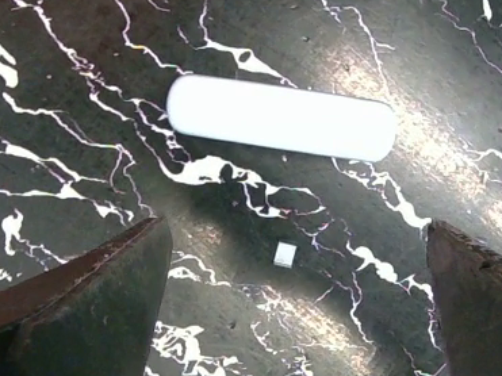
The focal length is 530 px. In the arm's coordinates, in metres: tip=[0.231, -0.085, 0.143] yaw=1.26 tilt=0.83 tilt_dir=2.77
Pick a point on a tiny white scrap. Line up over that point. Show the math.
Tiny white scrap: at (283, 259)
Where the gripper would land: (279, 191)
Gap right in the image ≈ 0.002 m
Gap up in the image ≈ -0.037 m
Image right, in the arm's axes = (cos(yaw), sin(yaw)) = (cos(1.26), sin(1.26)) = (0.306, 0.952)
Image up, in the arm's axes = (-sin(yaw), cos(yaw)) = (-0.952, 0.306)
Move = gap right × image right + gap up × image up = 0.002 × (0.306, 0.952) + (-0.037) × (-0.952, 0.306) = (0.036, -0.009) m
New position = tip + move = (0.231, -0.085) + (0.036, -0.009) = (0.267, -0.094) m
Length of the move = √(0.036² + (-0.009)²) = 0.037 m
Lined up before moving (within 0.02 m)? 0.037 ≥ 0.02, so no
